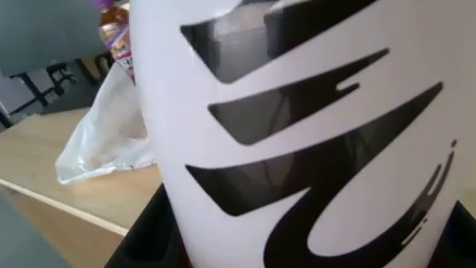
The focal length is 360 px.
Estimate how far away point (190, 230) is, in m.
0.075
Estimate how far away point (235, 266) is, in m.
0.072
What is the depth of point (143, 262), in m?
0.078
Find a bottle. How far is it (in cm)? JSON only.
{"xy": [321, 134], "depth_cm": 5.4}
